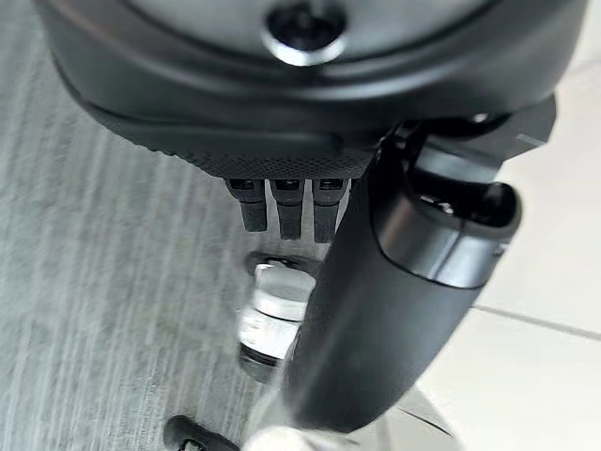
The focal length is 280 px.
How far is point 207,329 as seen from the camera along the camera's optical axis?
60.1cm

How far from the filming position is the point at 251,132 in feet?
0.191

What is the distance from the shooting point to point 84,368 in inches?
21.99

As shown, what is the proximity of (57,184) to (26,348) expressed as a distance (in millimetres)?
313

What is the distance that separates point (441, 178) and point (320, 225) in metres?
0.123

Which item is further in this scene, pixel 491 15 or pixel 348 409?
pixel 348 409

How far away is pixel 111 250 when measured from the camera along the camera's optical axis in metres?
0.548

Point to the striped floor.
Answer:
[94,282]

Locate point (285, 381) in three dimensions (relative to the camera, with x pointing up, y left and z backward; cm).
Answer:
(-5.6, 1.0, -11.2)

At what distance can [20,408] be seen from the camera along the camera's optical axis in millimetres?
539

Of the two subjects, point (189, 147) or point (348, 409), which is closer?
point (189, 147)

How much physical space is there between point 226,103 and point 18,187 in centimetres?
68.8

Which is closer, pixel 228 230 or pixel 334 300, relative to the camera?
pixel 334 300

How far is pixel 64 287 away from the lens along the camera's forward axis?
0.538 meters

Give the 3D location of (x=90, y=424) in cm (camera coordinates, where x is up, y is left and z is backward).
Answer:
(-37.3, 44.3, -57.0)

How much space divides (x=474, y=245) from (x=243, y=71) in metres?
0.052

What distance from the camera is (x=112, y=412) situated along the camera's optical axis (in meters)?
0.577

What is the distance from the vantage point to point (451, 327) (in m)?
0.069
